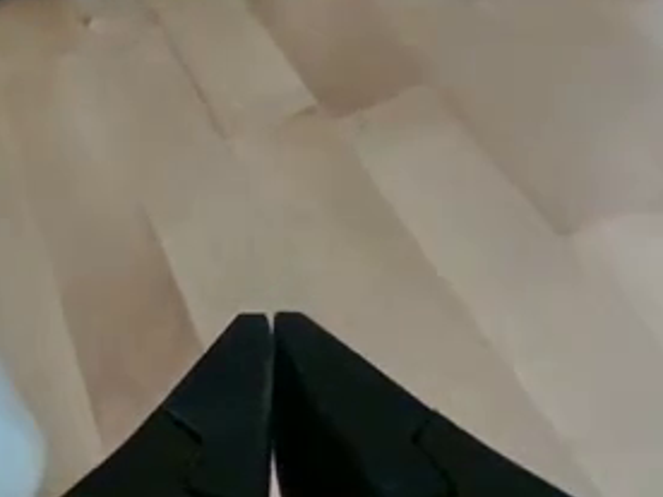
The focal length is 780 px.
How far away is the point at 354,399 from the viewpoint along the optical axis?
0.080 m

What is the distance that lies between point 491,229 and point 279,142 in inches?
3.91

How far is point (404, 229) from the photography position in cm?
32.0

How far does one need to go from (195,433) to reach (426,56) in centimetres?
33.1

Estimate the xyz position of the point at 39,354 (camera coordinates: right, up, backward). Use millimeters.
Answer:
(-116, -43, -298)

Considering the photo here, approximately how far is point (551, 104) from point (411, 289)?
11.1 centimetres

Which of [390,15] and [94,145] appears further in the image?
[390,15]

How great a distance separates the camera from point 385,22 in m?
0.394

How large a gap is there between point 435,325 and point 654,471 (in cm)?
7.9

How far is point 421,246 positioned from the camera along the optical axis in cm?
31.5

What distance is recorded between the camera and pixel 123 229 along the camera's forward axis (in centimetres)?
33.1

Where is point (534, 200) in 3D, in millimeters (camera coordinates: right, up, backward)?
(77, 19, -325)

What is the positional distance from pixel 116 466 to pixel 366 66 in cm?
33.4

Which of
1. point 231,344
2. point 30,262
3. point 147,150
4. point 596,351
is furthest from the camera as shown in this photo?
point 147,150

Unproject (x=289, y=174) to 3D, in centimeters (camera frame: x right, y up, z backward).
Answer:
(-1.9, 3.3, -34.3)

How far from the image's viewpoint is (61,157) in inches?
14.18

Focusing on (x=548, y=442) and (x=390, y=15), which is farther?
(x=390, y=15)

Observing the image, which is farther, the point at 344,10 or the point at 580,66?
the point at 344,10

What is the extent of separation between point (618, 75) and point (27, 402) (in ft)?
0.926

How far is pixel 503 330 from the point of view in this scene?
0.958ft

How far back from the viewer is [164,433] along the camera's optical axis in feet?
0.226

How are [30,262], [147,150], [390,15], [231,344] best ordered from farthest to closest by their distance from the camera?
[390,15] > [147,150] > [30,262] > [231,344]

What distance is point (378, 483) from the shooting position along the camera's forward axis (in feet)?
0.211
